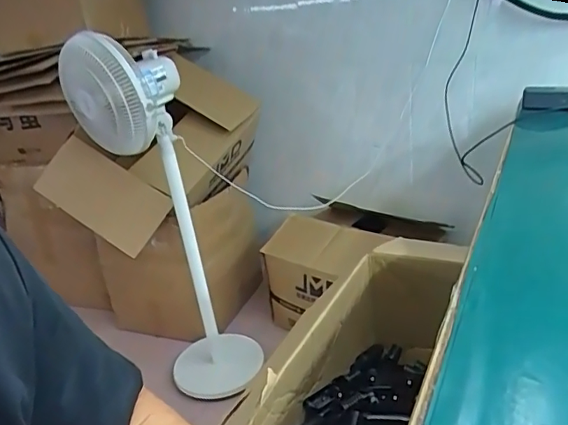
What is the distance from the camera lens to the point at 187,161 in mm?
1620

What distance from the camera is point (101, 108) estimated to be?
1161 millimetres

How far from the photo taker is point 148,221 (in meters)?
1.523

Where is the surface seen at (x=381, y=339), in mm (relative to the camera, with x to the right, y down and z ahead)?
(208, 270, 1071)

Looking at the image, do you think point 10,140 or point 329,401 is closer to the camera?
point 329,401

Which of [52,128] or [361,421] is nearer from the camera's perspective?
[361,421]

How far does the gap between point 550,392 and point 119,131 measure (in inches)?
39.71

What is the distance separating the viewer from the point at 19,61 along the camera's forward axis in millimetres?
1532

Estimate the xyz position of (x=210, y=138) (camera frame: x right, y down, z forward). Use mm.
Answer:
(-254, -259, 1749)

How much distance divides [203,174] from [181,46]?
49.0cm

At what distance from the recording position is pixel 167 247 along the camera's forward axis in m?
1.657

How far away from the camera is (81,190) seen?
160.3 centimetres

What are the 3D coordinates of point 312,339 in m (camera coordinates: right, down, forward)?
(0.045, 0.204, 0.808)

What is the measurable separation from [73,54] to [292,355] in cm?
84.7

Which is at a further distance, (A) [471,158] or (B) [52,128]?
(B) [52,128]

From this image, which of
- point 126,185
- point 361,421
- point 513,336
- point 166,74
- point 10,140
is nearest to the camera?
point 513,336

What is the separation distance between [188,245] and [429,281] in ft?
2.536

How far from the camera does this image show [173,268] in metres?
1.674

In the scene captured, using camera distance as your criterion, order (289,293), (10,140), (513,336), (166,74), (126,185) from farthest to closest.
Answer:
(10,140)
(289,293)
(126,185)
(166,74)
(513,336)

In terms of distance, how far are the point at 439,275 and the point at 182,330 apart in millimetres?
1062

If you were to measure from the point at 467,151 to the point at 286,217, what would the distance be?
68.9cm

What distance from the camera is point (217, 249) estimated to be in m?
1.964

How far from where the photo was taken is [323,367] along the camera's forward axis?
0.877 meters
